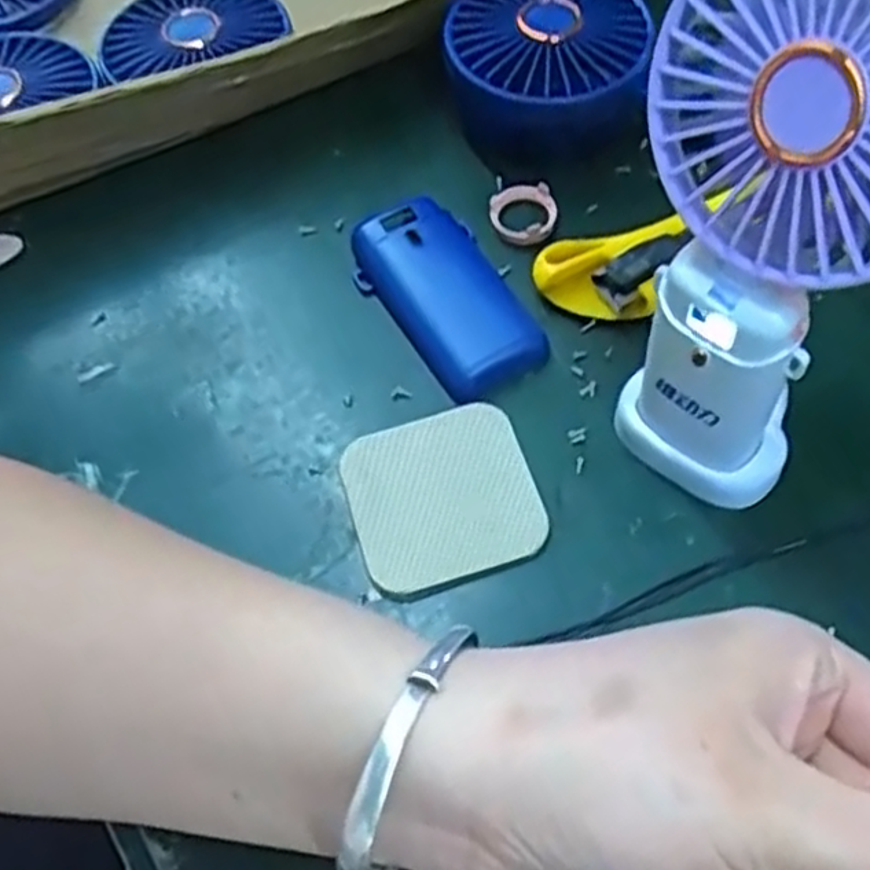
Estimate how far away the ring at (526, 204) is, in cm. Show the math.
Edges: (487, 214), (558, 214)
Physical size: about 3.0 cm
Size in pixels = 558 - 487 = 71 px
Focal length: about 940 px
Depth = focal length * physical size / size in pixels = 940 * 3.0 / 71 = 39.7 cm
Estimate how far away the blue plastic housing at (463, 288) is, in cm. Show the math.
Edges: (378, 214), (507, 385)
Physical size: about 8.5 cm
Size in pixels = sqrt((507 - 378)^2 + (385 - 214)^2) = 214 px
Depth = focal length * physical size / size in pixels = 940 * 8.5 / 214 = 37.3 cm
